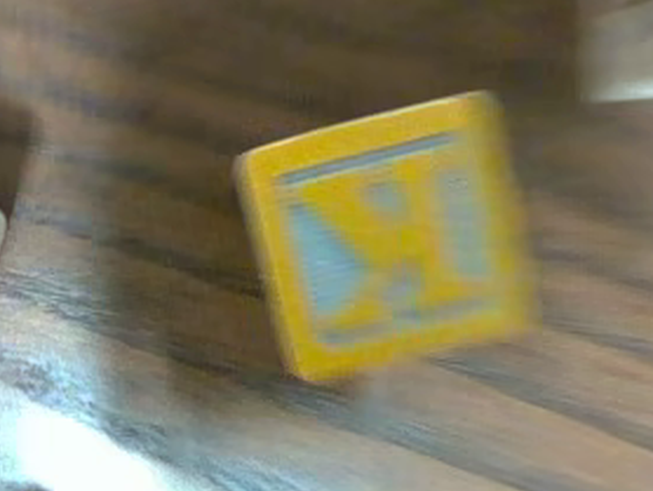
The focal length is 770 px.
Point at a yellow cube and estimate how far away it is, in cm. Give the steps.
Location: (379, 196)
Edges: (363, 120), (418, 354)
Apparent size = √((418 − 363)² + (354 − 120)²) = 240 px
Real size ≈ 3.0 cm
Depth = focal length × real size ÷ apparent size = 770 × 3.0 ÷ 240 = 9.6 cm
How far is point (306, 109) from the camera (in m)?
0.121
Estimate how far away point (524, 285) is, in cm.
12.7
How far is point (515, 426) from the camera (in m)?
0.131
